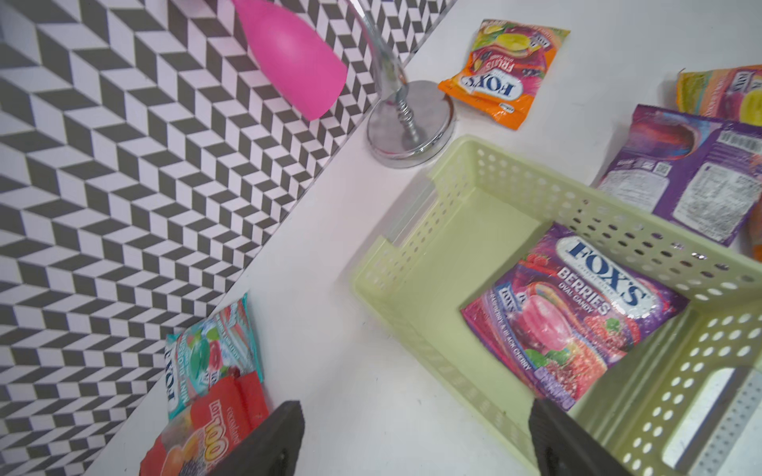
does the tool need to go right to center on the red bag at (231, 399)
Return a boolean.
False
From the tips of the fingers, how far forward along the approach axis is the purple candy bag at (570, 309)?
14.6 cm
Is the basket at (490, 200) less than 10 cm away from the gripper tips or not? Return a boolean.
False
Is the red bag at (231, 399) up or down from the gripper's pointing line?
Down
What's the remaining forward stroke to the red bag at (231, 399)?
16.0 cm
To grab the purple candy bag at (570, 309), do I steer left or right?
Right
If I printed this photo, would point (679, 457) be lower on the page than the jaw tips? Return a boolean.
True
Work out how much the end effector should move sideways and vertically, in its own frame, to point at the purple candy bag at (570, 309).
16.5 cm to the right; 7.7 cm down
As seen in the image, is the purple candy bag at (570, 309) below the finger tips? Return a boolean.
False
